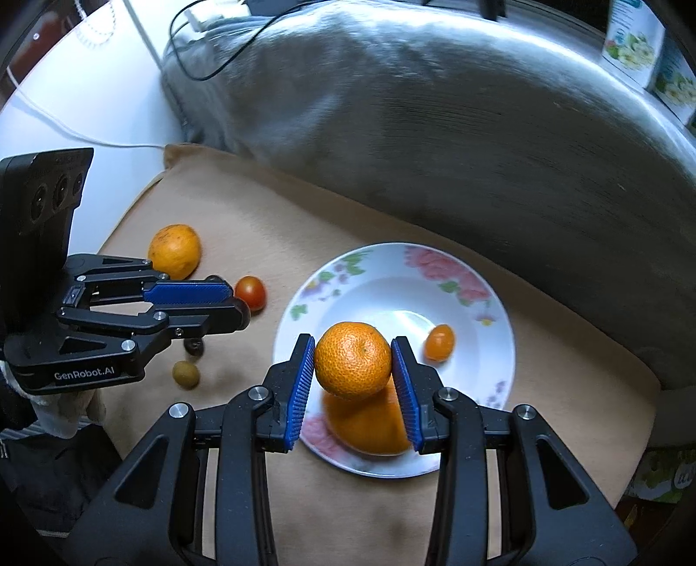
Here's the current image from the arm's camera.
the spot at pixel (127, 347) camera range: 8.0 cm
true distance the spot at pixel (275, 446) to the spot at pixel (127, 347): 7.6 cm
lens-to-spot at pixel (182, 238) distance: 25.1 cm
